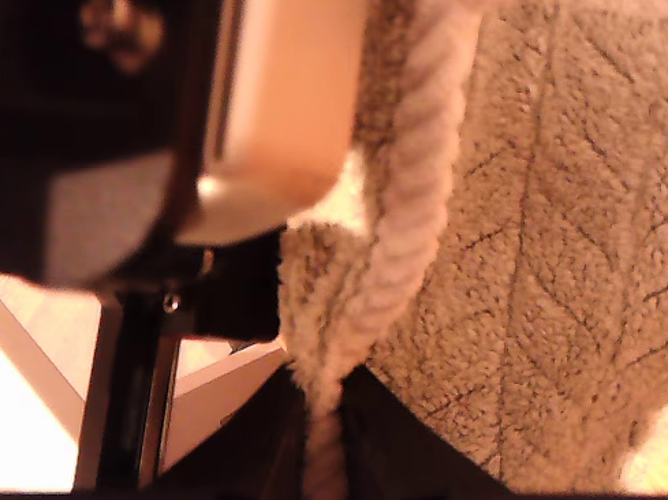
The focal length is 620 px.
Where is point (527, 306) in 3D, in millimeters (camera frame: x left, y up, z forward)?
(-36, -11, 118)

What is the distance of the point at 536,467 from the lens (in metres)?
0.123

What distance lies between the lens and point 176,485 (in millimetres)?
78

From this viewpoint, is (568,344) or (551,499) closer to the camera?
(551,499)

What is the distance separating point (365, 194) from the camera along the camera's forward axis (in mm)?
117

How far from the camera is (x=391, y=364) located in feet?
0.414

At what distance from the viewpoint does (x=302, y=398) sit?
0.354ft

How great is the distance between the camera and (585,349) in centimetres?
12.0

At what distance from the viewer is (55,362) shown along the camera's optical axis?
31.6 cm

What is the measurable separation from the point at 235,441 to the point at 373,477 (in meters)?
0.021

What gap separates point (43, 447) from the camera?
31.1 cm

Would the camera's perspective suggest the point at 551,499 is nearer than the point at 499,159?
Yes

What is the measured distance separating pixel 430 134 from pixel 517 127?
2.0 cm

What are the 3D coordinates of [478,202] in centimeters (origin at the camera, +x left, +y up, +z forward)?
(-2.8, 0.9, 12.2)

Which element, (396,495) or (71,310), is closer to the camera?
(396,495)

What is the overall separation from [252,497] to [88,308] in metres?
0.249

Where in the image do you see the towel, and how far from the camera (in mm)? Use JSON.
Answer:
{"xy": [549, 247], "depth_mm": 118}
